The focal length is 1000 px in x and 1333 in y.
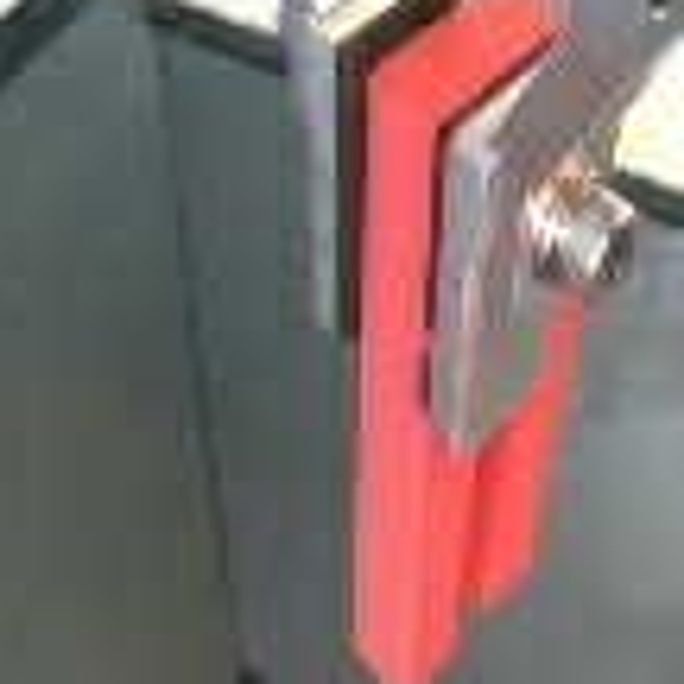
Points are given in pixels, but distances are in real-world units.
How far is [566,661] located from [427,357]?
0.967 ft

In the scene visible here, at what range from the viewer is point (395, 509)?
0.17 metres

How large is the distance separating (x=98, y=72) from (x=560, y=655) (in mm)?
276

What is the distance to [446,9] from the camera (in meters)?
0.14

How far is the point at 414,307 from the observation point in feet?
0.46

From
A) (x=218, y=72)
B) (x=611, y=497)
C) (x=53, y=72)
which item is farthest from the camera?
(x=218, y=72)

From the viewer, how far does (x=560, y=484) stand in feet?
1.36

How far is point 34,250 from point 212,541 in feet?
0.40

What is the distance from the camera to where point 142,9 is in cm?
48.3

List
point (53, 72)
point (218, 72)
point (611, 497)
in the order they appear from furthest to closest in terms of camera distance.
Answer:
point (218, 72) → point (53, 72) → point (611, 497)

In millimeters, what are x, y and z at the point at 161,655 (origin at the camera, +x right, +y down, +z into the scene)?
(-78, 102, 423)

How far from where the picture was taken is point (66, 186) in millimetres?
434

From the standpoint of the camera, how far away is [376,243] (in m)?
0.14

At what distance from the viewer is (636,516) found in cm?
40.4

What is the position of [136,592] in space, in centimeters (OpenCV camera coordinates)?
(-8.8, 8.0, 41.9)

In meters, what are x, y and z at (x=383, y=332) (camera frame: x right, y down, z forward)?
(0.006, -0.001, 0.148)

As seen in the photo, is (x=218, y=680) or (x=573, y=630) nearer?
(x=573, y=630)

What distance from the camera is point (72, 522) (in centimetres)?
40.5

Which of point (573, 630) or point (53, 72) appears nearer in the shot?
point (573, 630)

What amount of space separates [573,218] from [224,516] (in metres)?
0.36

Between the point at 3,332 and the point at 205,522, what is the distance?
110 mm

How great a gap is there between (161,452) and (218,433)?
0.03 m
